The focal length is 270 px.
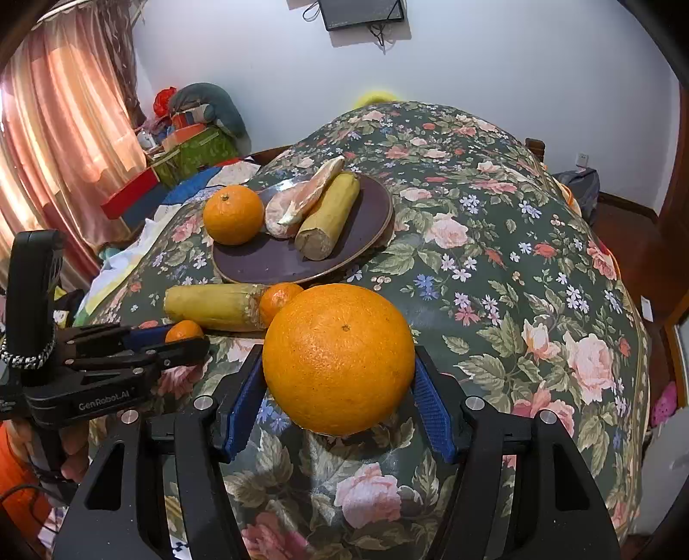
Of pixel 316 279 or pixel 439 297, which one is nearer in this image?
pixel 439 297

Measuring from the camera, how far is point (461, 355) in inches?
5.71

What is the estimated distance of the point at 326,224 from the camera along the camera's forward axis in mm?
217

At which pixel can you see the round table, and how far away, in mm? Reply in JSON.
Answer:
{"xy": [517, 267], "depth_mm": 196}

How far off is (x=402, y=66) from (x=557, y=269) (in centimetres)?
136.5

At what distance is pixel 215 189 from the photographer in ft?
2.972

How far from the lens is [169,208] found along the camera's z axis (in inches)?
34.02

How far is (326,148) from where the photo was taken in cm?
51.2

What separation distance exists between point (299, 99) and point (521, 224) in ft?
4.978

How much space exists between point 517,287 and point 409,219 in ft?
0.383

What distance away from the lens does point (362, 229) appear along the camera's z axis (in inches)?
9.61

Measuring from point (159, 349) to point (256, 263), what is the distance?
13.0cm

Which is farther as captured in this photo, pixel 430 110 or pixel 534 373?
pixel 430 110

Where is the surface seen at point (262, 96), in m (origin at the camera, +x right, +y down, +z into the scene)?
(-0.457, -1.160, 1.283)

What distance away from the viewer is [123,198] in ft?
2.637

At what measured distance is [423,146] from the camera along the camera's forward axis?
0.439 metres

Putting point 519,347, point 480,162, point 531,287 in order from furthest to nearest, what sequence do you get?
point 480,162 → point 531,287 → point 519,347

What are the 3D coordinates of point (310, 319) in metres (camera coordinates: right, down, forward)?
(-0.009, 0.012, 0.094)

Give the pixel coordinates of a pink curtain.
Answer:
(65,129)
